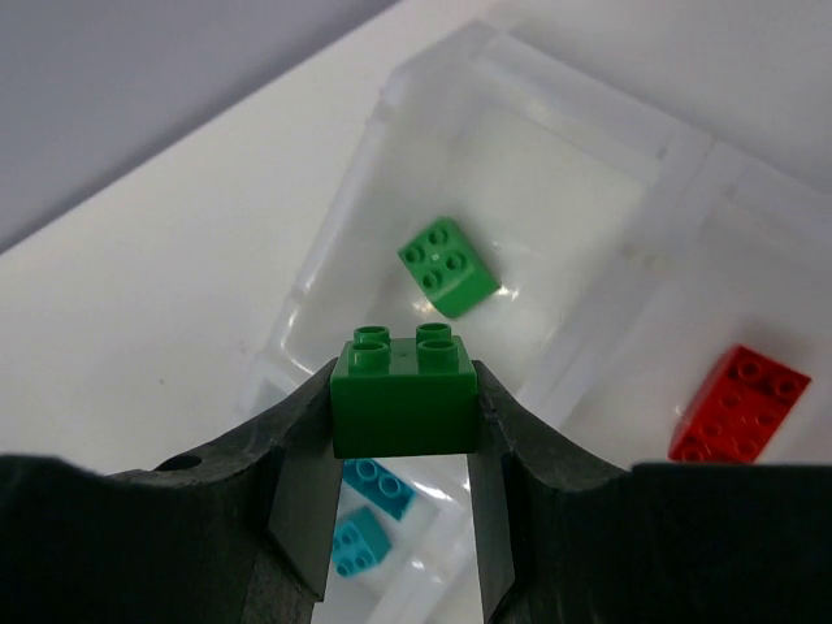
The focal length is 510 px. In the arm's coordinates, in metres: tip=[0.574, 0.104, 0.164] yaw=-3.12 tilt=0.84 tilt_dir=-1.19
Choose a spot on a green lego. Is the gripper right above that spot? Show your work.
Green lego: at (401, 390)
Going straight down, the gripper lands at: (407, 373)
Gap right in the picture ≈ 0.011 m
Gap up in the picture ≈ 0.003 m
Picture right, in the arm's axes = (cos(yaw), sin(yaw)) = (cos(-3.12), sin(-3.12)) = (-1.000, -0.022)
Picture up, in the arm's axes = (-sin(yaw), cos(yaw)) = (0.022, -1.000)
Move = gap right × picture right + gap up × picture up = 0.011 × (-1.000, -0.022) + 0.003 × (0.022, -1.000) = (-0.011, -0.003) m
New position = tip + move = (0.574, 0.104) + (-0.011, -0.003) = (0.563, 0.101) m
Length of the move = √((-0.011)² + (-0.003)²) = 0.011 m
Lined up (within 0.02 m)? 0.011 < 0.02, so yes
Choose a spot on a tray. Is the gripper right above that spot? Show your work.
Tray: at (676, 163)
Going straight down, the gripper lands at: (407, 373)
Gap right in the picture ≈ 0.076 m
Gap up in the picture ≈ 0.070 m
Picture right, in the arm's axes = (cos(yaw), sin(yaw)) = (cos(-3.12), sin(-3.12)) = (-1.000, -0.022)
Picture up, in the arm's axes = (-sin(yaw), cos(yaw)) = (0.022, -1.000)
Move = gap right × picture right + gap up × picture up = 0.076 × (-1.000, -0.022) + 0.070 × (0.022, -1.000) = (-0.074, -0.072) m
New position = tip + move = (0.574, 0.104) + (-0.074, -0.072) = (0.500, 0.032) m
Length of the move = √((-0.074)² + (-0.072)²) = 0.103 m
Lined up (within 0.02 m)? 0.103 ≥ 0.02, so no
